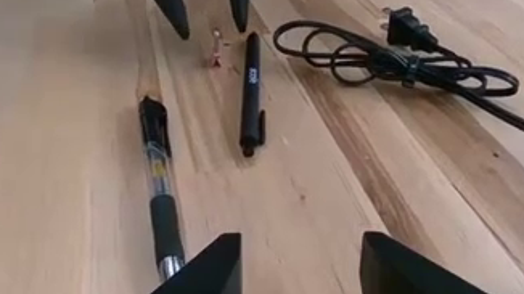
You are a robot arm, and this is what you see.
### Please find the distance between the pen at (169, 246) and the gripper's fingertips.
Looks like 12 cm.

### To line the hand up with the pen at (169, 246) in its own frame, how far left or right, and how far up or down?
You'd move 5 cm left and 5 cm down.

